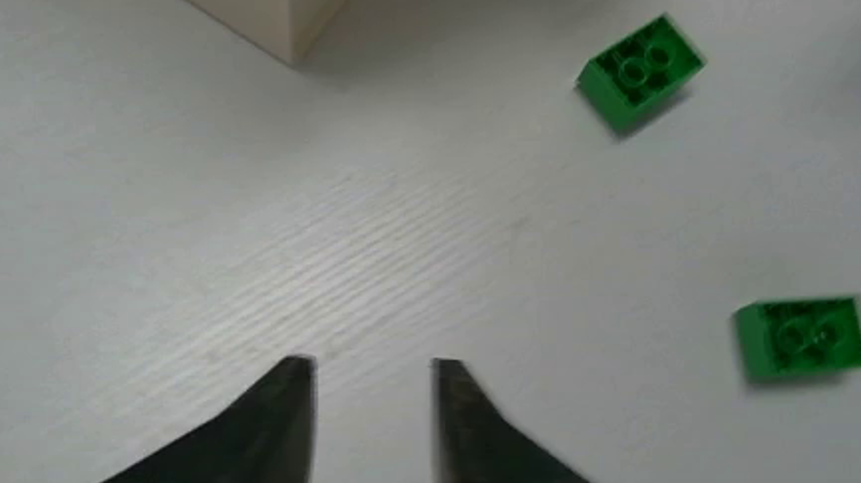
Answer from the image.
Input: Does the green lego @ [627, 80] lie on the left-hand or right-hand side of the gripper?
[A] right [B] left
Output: [A] right
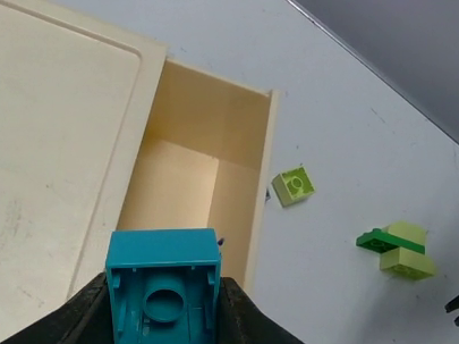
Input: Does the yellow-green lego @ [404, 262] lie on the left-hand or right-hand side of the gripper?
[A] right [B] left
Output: [A] right
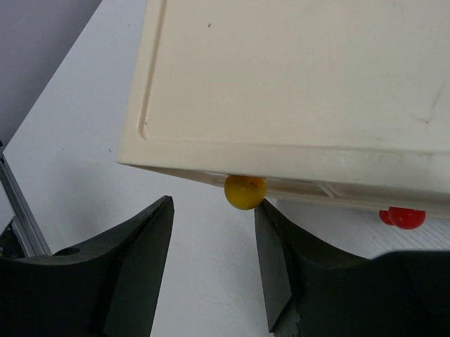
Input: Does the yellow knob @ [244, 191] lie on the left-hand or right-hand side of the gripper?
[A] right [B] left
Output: [A] right
